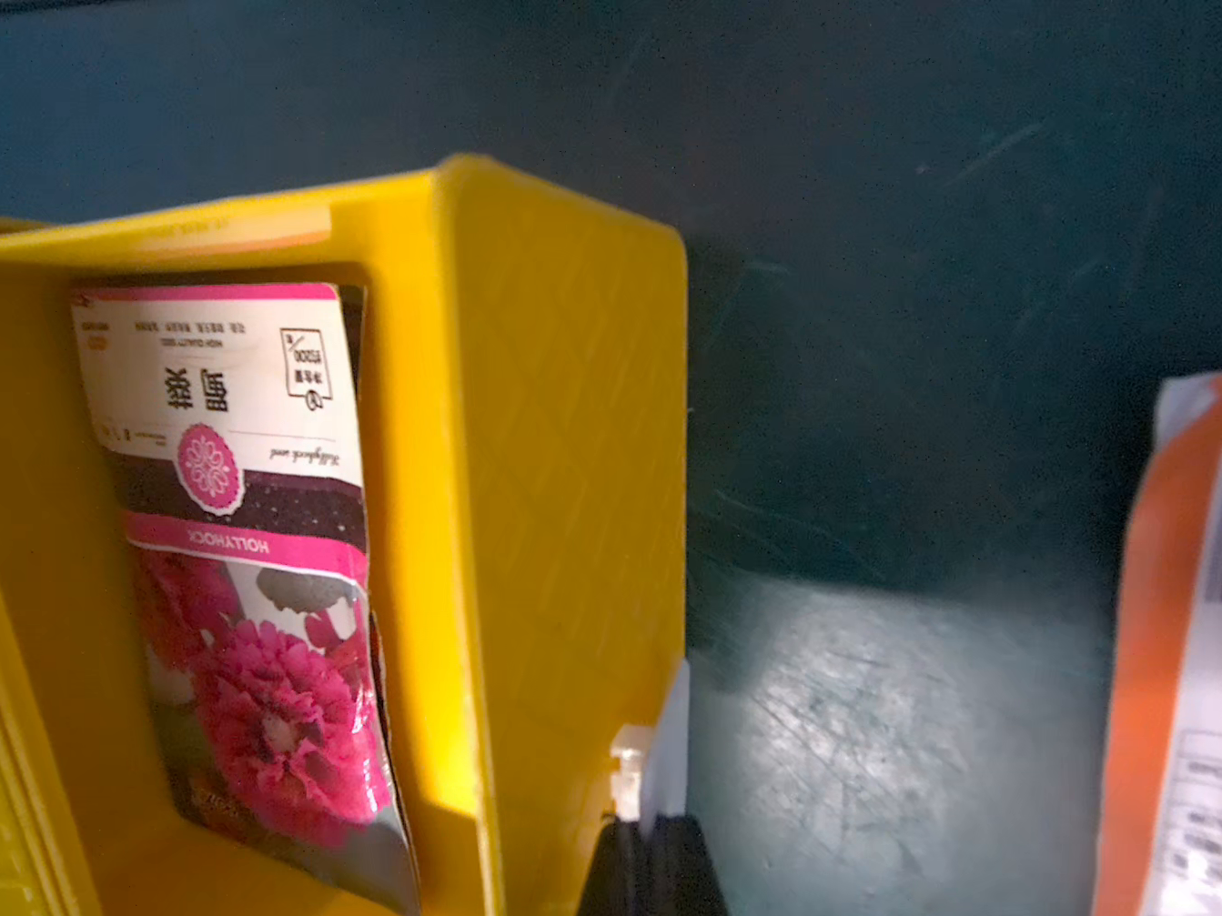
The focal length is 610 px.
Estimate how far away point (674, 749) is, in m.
0.109
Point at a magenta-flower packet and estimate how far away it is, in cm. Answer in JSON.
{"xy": [219, 369], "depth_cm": 13.5}
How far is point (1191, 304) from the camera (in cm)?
8.7
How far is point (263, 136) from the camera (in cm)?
15.6
